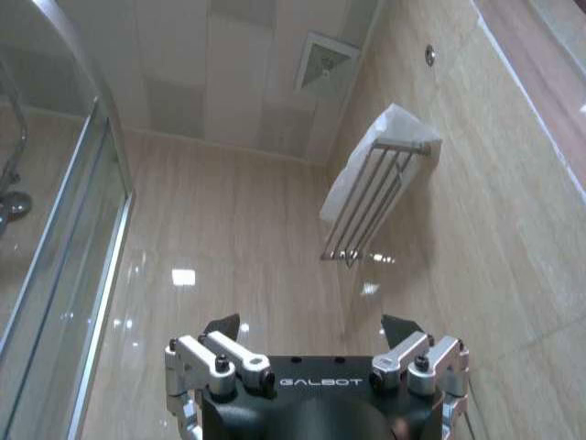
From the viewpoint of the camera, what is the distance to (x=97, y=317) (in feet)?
3.952

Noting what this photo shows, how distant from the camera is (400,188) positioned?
1079 mm

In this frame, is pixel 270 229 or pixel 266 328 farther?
pixel 270 229

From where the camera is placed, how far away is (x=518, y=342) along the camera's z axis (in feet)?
2.122

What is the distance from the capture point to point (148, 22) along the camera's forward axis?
1.330 meters

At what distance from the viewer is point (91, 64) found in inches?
41.66

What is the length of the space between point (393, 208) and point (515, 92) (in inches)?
20.68

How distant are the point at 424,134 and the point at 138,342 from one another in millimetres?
1266

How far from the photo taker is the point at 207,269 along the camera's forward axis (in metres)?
1.473

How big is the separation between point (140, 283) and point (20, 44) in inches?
37.01

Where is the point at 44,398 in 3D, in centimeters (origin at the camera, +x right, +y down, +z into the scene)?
(-75.1, 39.2, 88.0)

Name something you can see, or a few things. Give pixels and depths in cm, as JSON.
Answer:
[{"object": "wall rack", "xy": [371, 196], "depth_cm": 111.6}]

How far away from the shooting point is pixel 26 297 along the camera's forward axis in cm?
75.2

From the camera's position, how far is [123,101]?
5.122ft

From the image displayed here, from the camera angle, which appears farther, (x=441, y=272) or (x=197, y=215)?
(x=197, y=215)

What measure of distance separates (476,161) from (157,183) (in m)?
1.469

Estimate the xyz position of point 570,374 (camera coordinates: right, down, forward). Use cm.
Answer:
(51.4, 21.2, 55.2)

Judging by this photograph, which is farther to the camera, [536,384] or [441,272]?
[441,272]
